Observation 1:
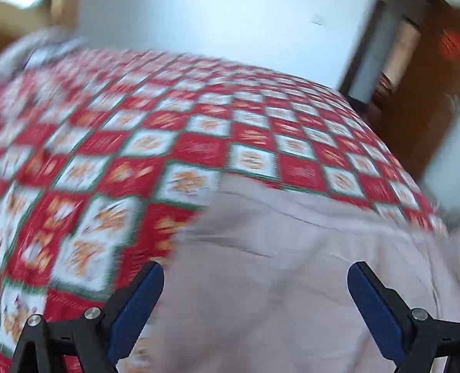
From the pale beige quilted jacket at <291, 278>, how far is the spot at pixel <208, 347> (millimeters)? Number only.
112
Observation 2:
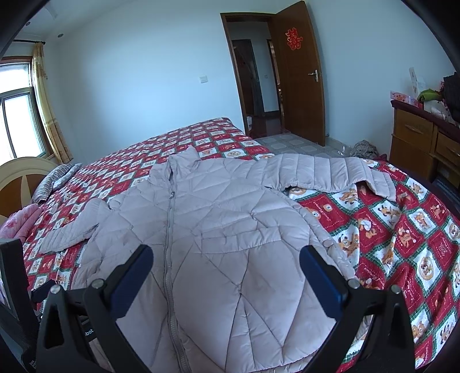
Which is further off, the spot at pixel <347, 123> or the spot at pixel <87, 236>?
spot at pixel <347, 123>
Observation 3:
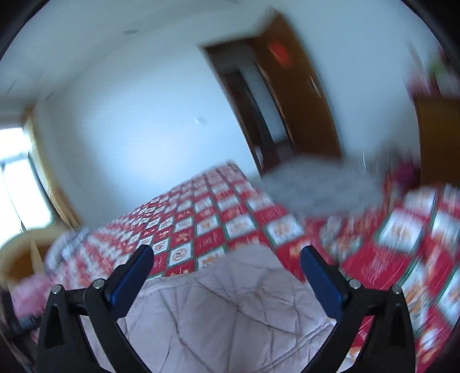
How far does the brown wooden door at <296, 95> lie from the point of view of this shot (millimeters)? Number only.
1792
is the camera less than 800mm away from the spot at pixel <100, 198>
no
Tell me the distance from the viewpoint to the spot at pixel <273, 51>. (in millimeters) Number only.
1565
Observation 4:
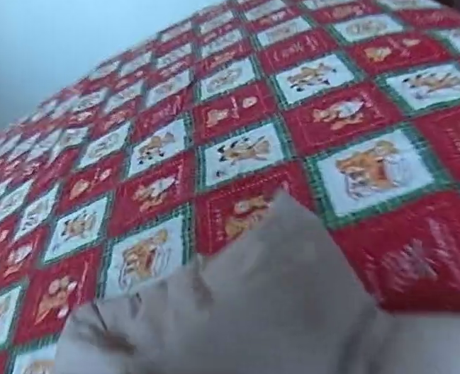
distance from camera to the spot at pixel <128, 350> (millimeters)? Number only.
210
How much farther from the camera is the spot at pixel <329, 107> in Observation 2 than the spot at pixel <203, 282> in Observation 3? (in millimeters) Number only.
1358
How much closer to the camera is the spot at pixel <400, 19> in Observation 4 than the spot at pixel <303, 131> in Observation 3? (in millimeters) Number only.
1631
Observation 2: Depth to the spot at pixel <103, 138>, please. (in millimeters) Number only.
1876
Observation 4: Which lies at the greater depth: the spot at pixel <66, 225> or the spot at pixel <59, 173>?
spot at pixel <59, 173>
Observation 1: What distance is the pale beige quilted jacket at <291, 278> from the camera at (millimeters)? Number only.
230
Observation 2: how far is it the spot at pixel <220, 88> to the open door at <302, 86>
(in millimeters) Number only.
1087
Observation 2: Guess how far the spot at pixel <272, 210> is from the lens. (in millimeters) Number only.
276
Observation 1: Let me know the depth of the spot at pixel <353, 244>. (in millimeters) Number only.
275
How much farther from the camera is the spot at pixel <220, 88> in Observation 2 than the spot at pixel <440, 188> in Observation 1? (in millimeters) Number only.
540
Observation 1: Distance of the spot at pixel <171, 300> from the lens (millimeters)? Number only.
195
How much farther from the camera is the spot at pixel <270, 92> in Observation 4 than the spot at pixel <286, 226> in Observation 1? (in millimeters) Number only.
174
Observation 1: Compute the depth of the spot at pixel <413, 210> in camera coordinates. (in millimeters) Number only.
412
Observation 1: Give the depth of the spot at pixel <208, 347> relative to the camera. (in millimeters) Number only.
168
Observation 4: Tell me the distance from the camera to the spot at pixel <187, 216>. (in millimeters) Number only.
350
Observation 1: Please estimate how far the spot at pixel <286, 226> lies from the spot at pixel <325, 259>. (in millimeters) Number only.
63
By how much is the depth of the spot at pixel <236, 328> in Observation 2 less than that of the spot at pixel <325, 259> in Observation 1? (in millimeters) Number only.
96
